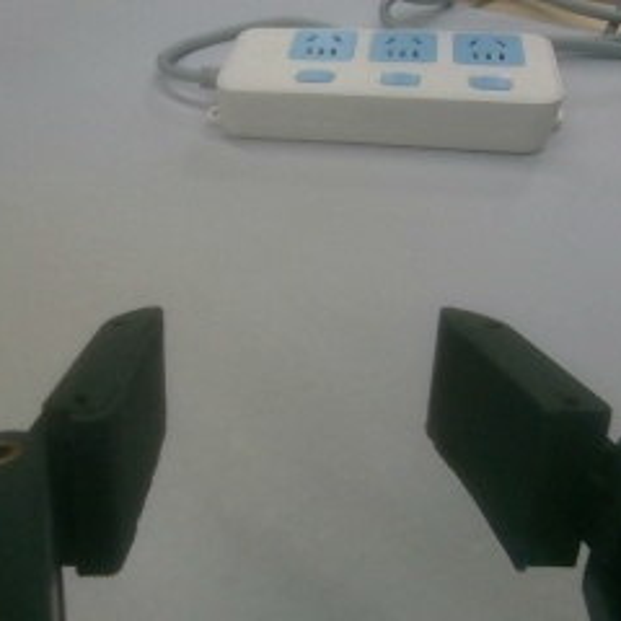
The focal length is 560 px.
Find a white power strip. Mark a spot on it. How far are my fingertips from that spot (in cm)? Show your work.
Where the fingertips would meet: at (294, 343), depth ≈ 11.2 cm
White power strip: at (438, 89), depth ≈ 26.6 cm
Ahead = object depth − fingertip depth = 26.6 − 11.2 = 15.4 cm
Right of the fingertips ≈ 8.1 cm
Down from the fingertips ≈ -11.1 cm
Distance = √(ahead² + right² + down²) = √(15.4² + 8.1² + (-11.1)²) = 20.6 cm
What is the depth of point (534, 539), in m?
0.073
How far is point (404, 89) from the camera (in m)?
0.268
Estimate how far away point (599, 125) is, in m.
0.287
